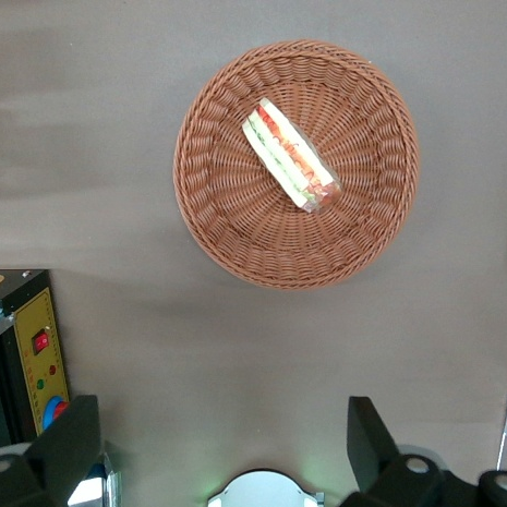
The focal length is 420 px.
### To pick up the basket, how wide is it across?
~29 cm

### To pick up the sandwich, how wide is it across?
~5 cm

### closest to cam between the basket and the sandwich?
the sandwich

